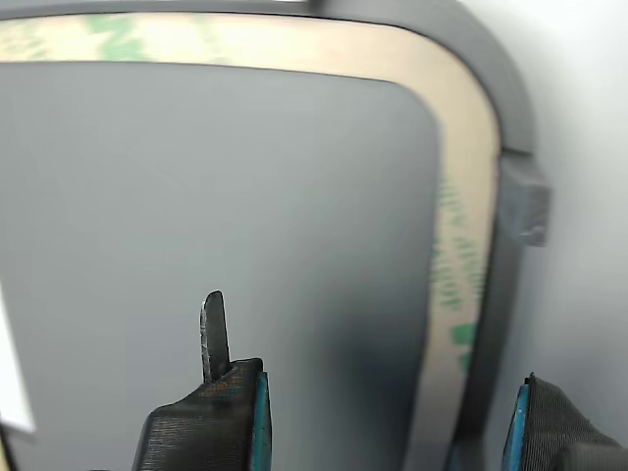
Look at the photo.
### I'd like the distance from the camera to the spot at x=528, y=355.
195 mm

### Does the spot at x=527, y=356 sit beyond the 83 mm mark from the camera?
Yes

